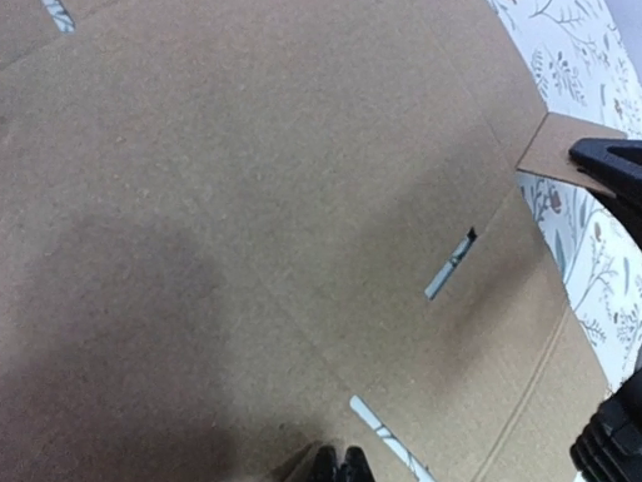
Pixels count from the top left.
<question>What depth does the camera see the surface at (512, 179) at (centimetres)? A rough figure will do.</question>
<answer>16cm</answer>
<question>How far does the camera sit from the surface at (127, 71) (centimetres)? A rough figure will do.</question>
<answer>8cm</answer>
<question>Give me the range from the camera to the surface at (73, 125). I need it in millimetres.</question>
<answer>75mm</answer>
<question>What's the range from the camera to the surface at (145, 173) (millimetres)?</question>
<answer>82mm</answer>
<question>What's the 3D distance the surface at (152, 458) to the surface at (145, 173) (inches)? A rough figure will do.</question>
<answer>2in</answer>
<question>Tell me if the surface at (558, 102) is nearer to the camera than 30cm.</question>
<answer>yes</answer>
